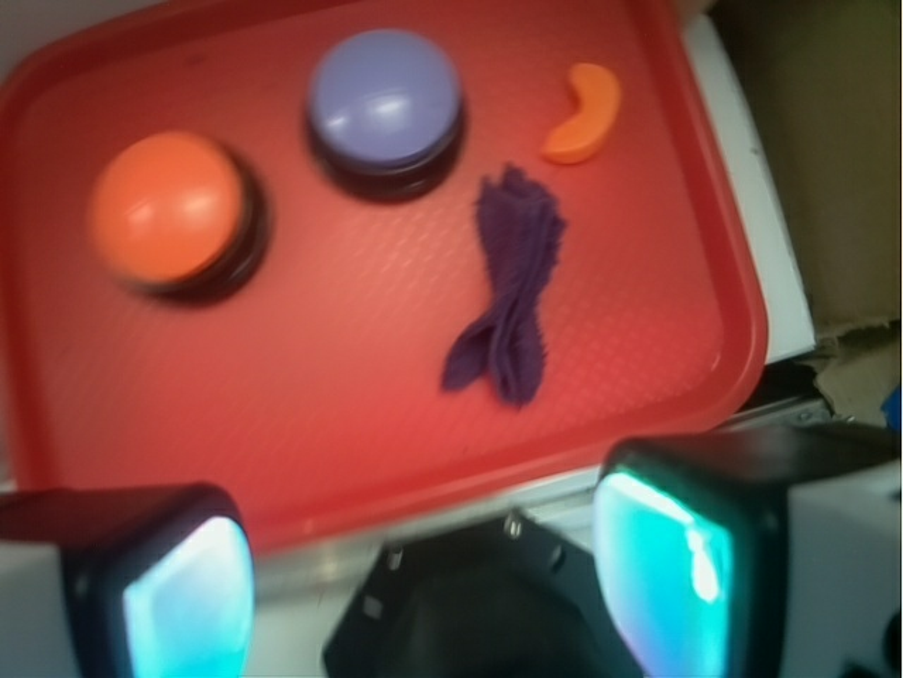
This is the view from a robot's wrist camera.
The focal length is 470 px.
Input: Not the length, the width: how wide is the purple button seen at (384, 103)? Report lengths in cm.
Output: about 7.4 cm
Input: Judging by the image, how wide do you think the orange-topped button seen at (167, 211) is? Report lengths in cm.
Output: about 7.8 cm
Input: How far does the orange-topped button seen at (167, 211) sit from the purple button seen at (384, 103)? Report lengths in cm.
Output: about 11.5 cm
Input: Guess how far the orange-topped button seen at (167, 211) is from the lens. Report lengths in cm.
Output: about 21.5 cm
Input: How far is the dark purple-blue terry rag seen at (511, 290) to the red tray seen at (284, 439)? Report lengths in cm.
Output: about 14.4 cm
